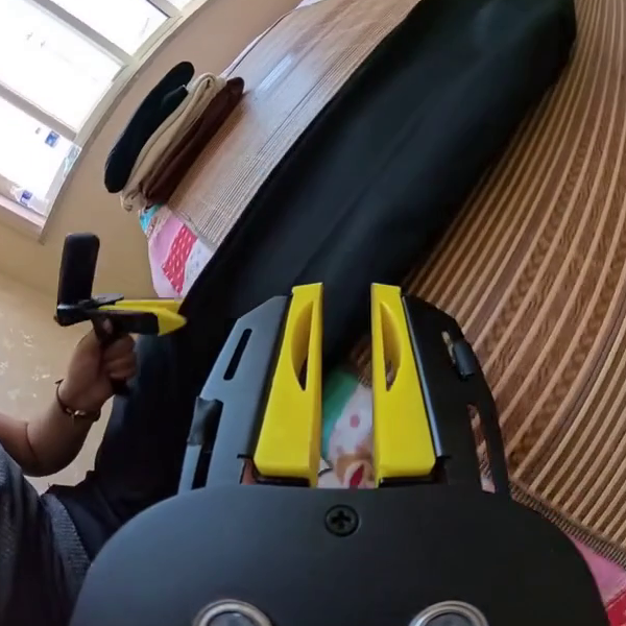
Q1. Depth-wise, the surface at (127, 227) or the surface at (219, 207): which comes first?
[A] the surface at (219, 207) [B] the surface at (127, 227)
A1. [A]

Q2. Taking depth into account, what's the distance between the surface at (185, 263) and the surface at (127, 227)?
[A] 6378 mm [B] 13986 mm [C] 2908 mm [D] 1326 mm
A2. [D]

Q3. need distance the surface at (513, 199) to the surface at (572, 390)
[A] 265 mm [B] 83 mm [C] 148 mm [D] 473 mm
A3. [C]

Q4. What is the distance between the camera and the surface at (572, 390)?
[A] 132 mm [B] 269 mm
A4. [A]

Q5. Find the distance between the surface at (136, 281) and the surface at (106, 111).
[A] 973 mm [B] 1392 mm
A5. [A]

